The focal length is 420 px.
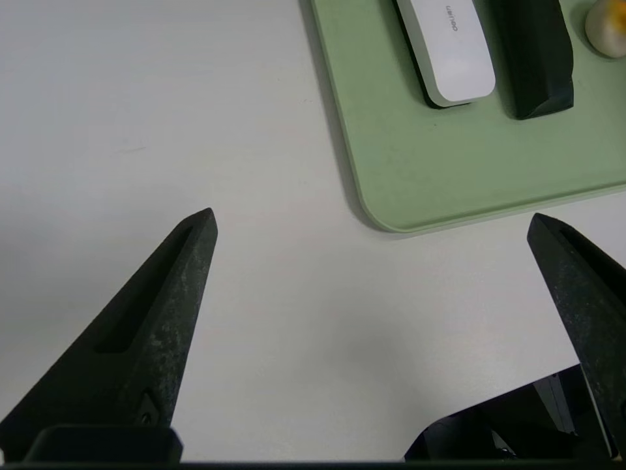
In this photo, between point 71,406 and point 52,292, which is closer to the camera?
point 71,406

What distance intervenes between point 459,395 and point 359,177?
0.18 metres

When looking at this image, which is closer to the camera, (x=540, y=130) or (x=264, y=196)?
(x=264, y=196)

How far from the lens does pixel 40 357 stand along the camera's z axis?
254mm

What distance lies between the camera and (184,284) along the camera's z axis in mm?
98

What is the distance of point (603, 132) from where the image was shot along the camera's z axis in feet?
1.32

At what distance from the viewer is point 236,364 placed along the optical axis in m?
0.28

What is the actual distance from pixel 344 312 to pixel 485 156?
186 millimetres

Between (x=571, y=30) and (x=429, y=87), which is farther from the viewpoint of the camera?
(x=571, y=30)

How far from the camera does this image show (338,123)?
33.1 centimetres

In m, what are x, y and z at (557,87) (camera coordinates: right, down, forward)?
(0.210, -0.127, 0.347)

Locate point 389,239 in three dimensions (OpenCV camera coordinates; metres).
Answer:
(0.060, 0.004, 0.324)

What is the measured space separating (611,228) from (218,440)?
1.286 feet

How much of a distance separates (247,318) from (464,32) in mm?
283

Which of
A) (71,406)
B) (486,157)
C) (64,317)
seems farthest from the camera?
(486,157)

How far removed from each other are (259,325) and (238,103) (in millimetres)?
161

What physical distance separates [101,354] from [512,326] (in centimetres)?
33.8

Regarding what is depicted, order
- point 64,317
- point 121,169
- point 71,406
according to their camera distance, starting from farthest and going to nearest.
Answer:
point 121,169, point 64,317, point 71,406

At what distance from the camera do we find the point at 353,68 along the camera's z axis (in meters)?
0.34

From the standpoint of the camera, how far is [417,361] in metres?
0.31

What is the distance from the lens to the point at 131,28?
30.3cm

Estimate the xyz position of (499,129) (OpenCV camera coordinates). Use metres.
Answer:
(0.168, -0.095, 0.369)

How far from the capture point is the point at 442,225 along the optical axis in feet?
1.07
